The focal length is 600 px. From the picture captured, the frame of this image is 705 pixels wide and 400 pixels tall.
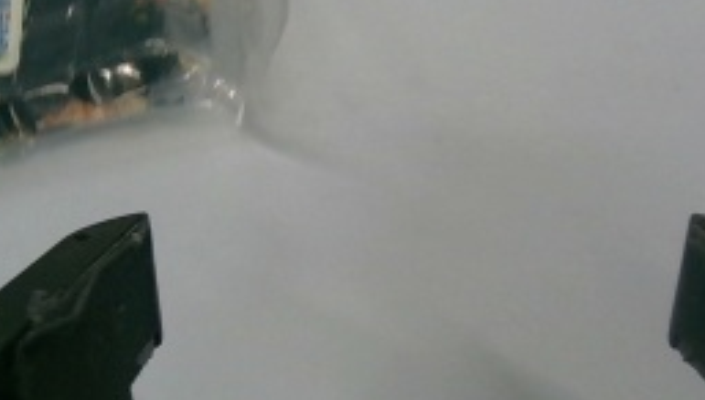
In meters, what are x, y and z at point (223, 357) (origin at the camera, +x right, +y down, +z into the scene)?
(-0.032, 0.040, 0.151)

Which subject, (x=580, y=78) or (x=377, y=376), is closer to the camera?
(x=377, y=376)

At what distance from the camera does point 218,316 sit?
0.518ft

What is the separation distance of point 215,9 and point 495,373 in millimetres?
174

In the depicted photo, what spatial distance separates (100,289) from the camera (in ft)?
0.25

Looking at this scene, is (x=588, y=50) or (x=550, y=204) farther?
(x=588, y=50)

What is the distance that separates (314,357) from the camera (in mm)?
148

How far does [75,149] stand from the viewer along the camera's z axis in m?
0.20

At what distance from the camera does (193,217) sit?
0.18 metres

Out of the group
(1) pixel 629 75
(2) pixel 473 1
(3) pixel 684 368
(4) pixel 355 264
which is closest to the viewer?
(3) pixel 684 368

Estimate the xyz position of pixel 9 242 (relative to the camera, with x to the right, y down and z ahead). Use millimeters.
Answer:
(-105, 13, 183)

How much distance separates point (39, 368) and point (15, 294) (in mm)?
11

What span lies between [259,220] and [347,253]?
0.095ft

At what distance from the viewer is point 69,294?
2.77 inches

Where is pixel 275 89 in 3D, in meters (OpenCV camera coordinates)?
(-0.026, -0.038, 0.206)

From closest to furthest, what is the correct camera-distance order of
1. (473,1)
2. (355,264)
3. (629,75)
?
(355,264) < (629,75) < (473,1)

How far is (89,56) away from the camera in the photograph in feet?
0.65

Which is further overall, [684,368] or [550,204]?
[550,204]

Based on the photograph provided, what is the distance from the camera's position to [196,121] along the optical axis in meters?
0.20

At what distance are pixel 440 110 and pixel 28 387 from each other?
0.492 feet

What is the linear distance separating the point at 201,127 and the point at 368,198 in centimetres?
6.6

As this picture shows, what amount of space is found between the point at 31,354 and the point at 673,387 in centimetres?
13.1

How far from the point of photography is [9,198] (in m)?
0.19
